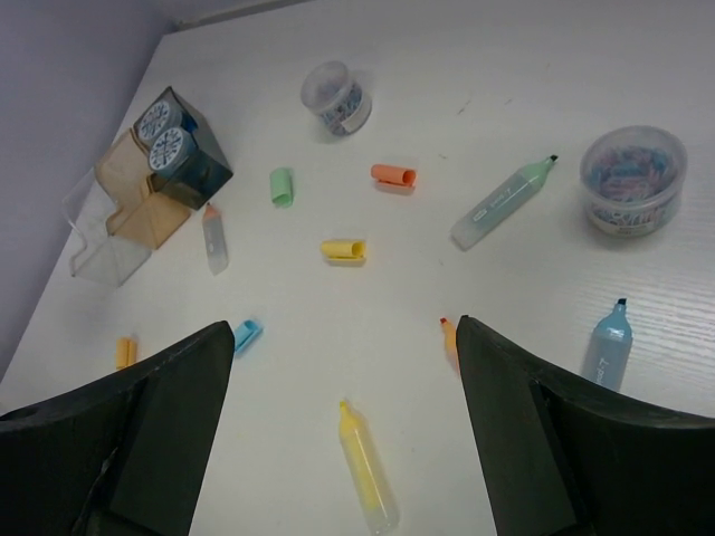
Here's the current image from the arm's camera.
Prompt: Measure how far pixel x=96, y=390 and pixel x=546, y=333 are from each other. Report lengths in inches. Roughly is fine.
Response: Around 12 inches

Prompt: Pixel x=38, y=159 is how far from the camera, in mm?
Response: Around 708 millimetres

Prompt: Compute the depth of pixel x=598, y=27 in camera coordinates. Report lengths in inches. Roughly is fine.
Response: Around 15 inches

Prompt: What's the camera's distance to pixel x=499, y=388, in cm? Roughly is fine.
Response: Around 10 centimetres

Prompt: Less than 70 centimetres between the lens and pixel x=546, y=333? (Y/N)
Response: Y

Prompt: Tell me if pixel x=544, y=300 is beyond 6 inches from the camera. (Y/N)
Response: Y

